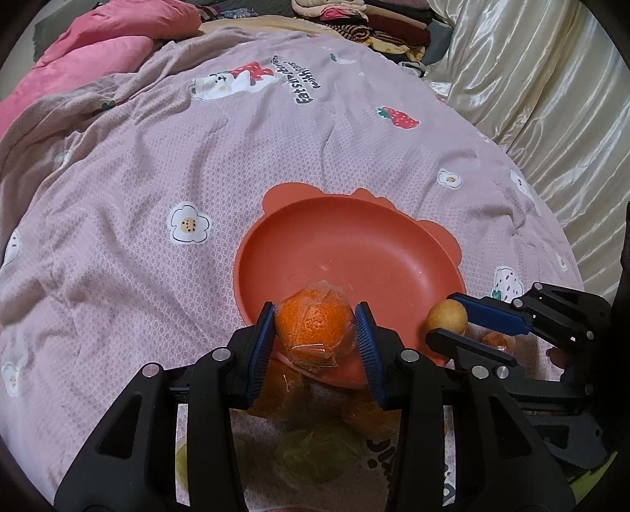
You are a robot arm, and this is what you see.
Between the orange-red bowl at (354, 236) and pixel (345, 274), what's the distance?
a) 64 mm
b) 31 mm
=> b) 31 mm
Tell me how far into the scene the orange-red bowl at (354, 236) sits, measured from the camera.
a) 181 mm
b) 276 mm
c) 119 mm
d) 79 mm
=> a) 181 mm
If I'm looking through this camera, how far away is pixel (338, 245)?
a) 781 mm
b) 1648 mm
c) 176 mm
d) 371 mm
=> c) 176 mm
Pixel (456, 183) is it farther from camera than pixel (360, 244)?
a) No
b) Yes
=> b) Yes
